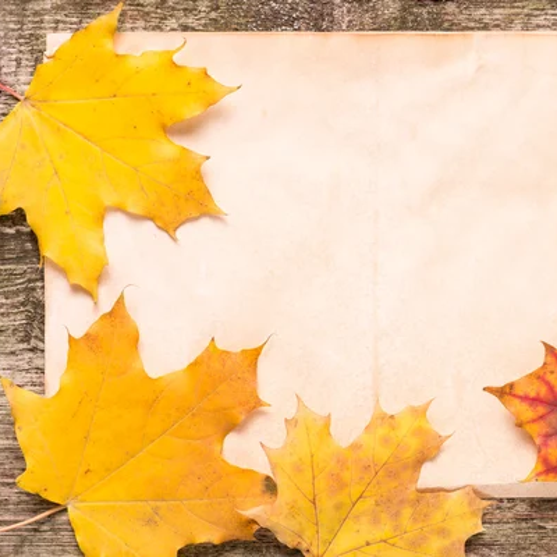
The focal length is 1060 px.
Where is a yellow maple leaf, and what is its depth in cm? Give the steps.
Pixel: (365, 492)
Endpoints: (273, 472), (482, 511)
Size in the image = √((482 - 273)² + (511 - 472)²) = 213 px
Real size ≈ 9.2 cm
Depth = focal length × real size / size in the image = 1060 × 9.2 / 213 = 45.8 cm
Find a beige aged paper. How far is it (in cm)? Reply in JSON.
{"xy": [403, 222], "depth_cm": 47.0}
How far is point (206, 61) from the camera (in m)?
0.468
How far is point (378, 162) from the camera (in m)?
0.469
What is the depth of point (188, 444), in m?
0.455
